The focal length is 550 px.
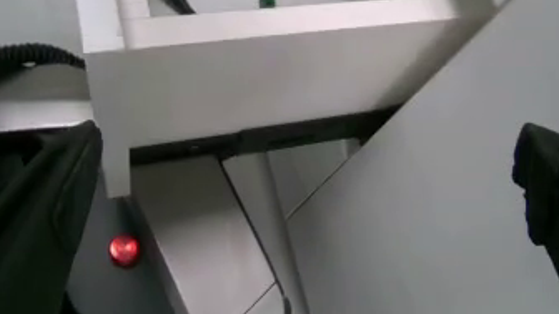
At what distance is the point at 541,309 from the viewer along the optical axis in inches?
11.15

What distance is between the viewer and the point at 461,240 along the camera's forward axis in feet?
1.115

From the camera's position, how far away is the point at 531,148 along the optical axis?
0.118 metres

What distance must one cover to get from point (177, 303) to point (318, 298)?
185mm

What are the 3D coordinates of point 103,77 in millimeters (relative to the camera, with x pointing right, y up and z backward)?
(-87, 39, -265)

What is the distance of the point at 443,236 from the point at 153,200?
0.271 m

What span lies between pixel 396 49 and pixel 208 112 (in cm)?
13.1

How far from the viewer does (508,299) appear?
0.305 m

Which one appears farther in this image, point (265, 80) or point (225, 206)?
point (225, 206)

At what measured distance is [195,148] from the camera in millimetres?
424

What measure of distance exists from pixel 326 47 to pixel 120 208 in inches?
10.72

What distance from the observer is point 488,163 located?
1.010 feet

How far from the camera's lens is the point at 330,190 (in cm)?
53.9

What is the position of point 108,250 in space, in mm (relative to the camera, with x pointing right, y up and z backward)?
(-156, -85, -490)

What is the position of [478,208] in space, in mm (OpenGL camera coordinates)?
(117, -31, -322)

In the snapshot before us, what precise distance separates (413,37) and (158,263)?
0.301 meters

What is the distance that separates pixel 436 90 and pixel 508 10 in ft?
0.253

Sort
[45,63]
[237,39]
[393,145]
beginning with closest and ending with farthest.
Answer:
[237,39] < [393,145] < [45,63]

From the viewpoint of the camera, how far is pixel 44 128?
52.3 cm

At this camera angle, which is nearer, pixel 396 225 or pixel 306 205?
pixel 396 225

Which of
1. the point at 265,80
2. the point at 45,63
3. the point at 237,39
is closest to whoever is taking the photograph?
the point at 237,39

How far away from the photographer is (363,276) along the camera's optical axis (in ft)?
1.593
